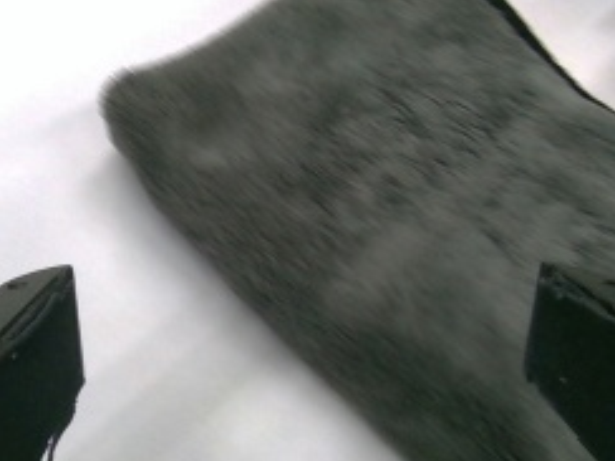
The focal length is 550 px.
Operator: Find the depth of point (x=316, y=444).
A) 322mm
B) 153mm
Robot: B) 153mm
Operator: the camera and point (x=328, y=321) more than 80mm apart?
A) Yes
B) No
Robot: A) Yes
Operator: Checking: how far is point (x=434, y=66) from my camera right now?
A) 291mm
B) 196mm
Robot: B) 196mm
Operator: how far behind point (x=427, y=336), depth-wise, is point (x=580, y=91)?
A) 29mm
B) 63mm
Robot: B) 63mm
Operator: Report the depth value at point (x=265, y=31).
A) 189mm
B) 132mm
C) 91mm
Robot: A) 189mm
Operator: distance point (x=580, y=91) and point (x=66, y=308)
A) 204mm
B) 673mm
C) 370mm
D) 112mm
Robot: A) 204mm
